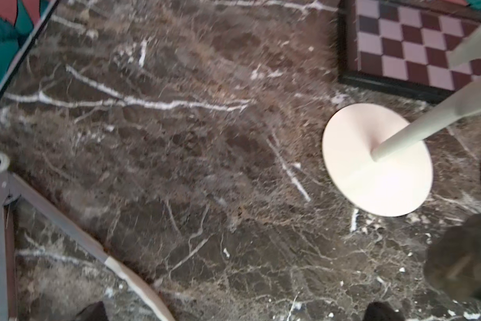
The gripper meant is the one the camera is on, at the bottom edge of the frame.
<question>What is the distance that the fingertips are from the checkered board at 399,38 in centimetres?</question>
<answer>It measures 41.6 centimetres.</answer>
